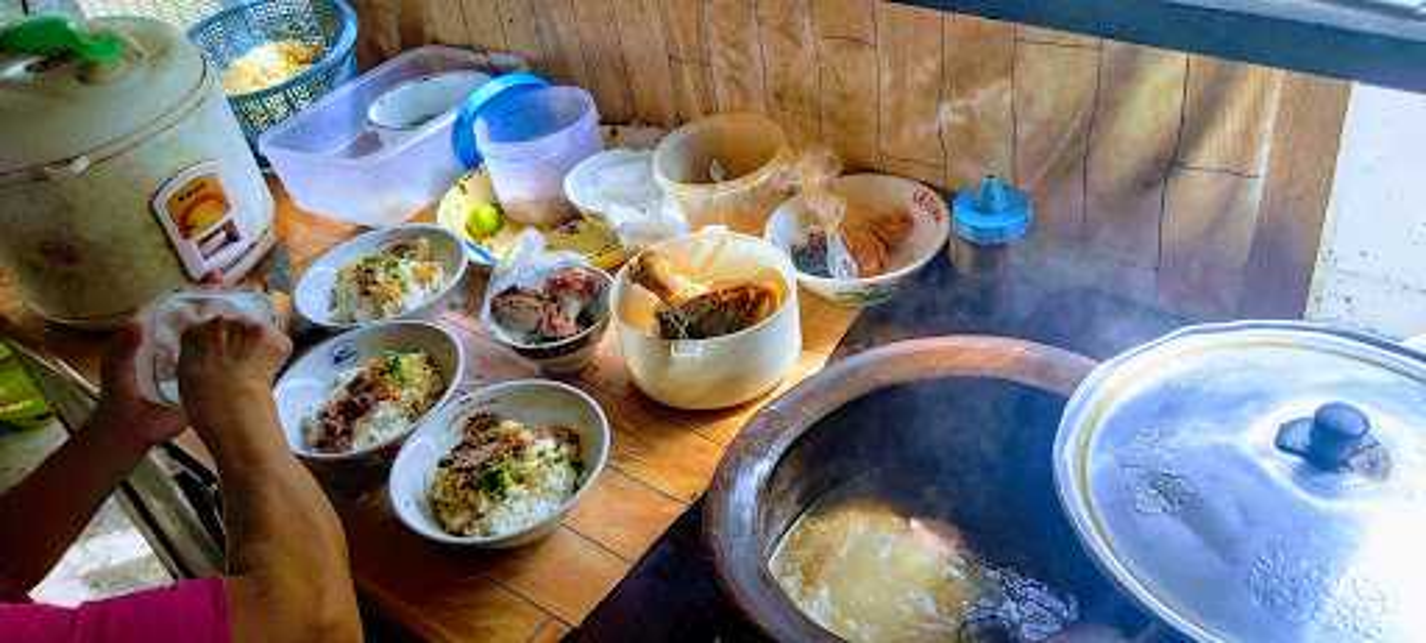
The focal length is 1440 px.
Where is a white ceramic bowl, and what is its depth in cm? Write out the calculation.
Position in the image: (508, 405)
Endpoints: (391, 496), (602, 410)
Size in pixels = √((602 - 391)² + (496 - 410)²) = 228 px
Real size ≈ 18.3 cm
Distance from the camera = focal length · real size / size in pixels = 1440 · 18.3 / 228 = 115.6 cm
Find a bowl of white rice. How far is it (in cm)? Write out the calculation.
Position in the image: (499, 463)
Endpoints: (396, 507), (605, 418)
Size in pixels = √((605 - 396)² + (507 - 418)²) = 227 px
Real size ≈ 17.6 cm
Distance from the camera = focal length · real size / size in pixels = 1440 · 17.6 / 227 = 111.6 cm
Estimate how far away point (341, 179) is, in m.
1.420
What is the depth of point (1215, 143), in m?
1.119
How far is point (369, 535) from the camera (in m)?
1.125
